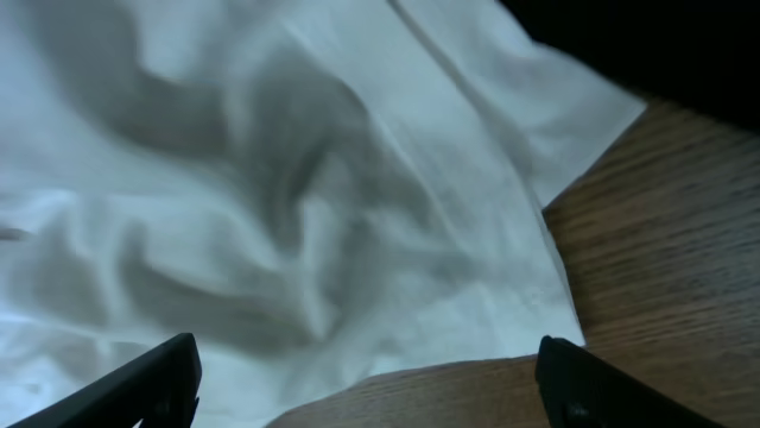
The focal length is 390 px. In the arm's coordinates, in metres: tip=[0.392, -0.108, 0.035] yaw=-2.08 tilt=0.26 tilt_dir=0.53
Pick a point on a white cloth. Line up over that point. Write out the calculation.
White cloth: pixel (289, 162)
Spot straight below the gripper: (405, 272)
Error right in the image ≈ -0.043 m
Error up in the image ≈ 0.038 m
Image right, in the arm's axes = (cos(yaw), sin(yaw)) = (cos(-2.08), sin(-2.08)) = (-0.487, -0.873)
Image up, in the arm's axes = (-sin(yaw), cos(yaw)) = (0.873, -0.487)
Move = error right * image right + error up * image up = -0.043 * (-0.487, -0.873) + 0.038 * (0.873, -0.487) = (0.054, 0.019) m
Target = tip + move = (0.392, -0.108) + (0.054, 0.019) = (0.446, -0.089) m
Distance to move = sqrt(0.054^2 + 0.019^2) = 0.057 m
Lined up already (within 0.02 m)? 0.057 >= 0.02, so no
